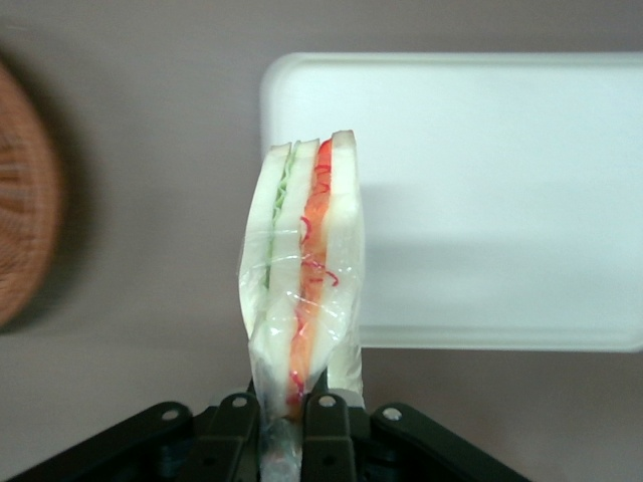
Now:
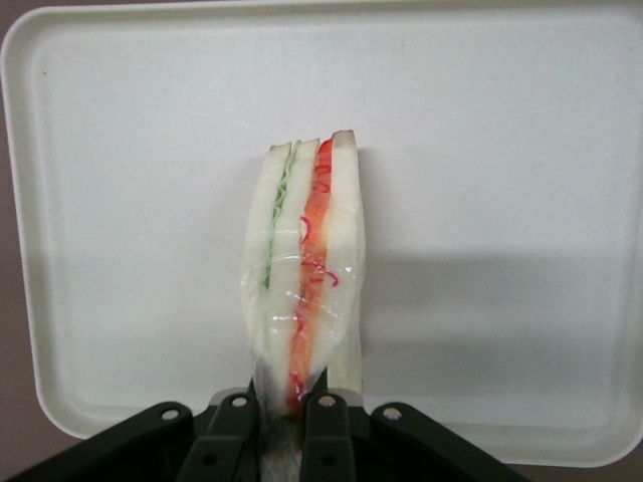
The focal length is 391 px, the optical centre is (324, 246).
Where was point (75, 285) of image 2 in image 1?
hidden
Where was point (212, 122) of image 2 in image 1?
[398, 128]
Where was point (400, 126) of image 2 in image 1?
[522, 133]
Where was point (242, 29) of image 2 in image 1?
[423, 67]
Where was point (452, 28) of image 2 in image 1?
[561, 71]
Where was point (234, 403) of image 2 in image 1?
on the gripper
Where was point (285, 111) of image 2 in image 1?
[448, 123]
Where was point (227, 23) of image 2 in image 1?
[413, 62]
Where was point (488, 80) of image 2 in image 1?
[581, 105]
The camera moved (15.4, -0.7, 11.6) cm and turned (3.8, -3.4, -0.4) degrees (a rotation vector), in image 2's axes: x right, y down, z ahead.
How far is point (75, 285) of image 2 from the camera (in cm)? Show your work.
Same point in image 1: hidden, so can't triangulate
Depth by eye ≈ 25.3 cm
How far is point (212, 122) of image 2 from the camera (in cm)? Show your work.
Same point in image 1: (398, 128)
Lens distortion: small
With the camera's turn undone = (398, 128) rotated by (-3.8, 3.4, 0.4) degrees = (422, 155)
Parallax in x = 422 - 212 = 210 px
Pixels from centre = 422 - 324 = 98 px
Depth = (focal length × move right - pixels from centre × move ahead) / parallax = (391 × 15.4 - 98 × 11.6) / 210 = (6021.4 - 1136.8) / 210 = 4884.6 / 210 = 23.3 cm
